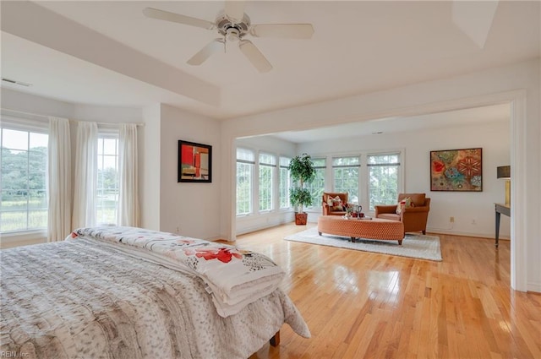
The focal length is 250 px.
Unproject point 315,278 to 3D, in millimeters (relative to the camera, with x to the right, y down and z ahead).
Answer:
(550, 1202, 3041)

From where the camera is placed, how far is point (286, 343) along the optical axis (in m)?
1.81

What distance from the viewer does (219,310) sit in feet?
4.23

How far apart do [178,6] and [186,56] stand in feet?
2.75

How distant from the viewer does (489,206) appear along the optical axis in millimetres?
5352

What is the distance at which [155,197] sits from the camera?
396cm

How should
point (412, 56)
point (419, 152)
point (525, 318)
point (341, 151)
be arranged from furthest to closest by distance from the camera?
point (341, 151) > point (419, 152) > point (412, 56) > point (525, 318)

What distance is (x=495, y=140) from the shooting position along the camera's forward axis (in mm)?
5324

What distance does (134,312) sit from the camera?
105cm

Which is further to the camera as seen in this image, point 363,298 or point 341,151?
point 341,151

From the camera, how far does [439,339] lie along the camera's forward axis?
6.08 feet

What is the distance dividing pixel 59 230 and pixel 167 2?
341 cm

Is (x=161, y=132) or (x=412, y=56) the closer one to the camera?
(x=412, y=56)

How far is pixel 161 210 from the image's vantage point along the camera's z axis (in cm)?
391

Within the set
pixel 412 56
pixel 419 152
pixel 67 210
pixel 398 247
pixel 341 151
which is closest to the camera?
pixel 412 56

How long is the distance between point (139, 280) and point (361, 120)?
134 inches

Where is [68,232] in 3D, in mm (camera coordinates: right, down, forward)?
(-2942, 774, 3637)

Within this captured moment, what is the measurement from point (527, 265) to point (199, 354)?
343 cm

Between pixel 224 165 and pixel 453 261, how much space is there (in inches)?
162

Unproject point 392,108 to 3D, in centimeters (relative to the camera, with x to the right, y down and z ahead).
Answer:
(168, -97, 344)

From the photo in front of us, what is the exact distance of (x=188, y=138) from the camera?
4.38 meters

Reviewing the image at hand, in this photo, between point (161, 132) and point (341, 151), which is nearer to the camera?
point (161, 132)

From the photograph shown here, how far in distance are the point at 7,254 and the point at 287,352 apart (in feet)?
6.75
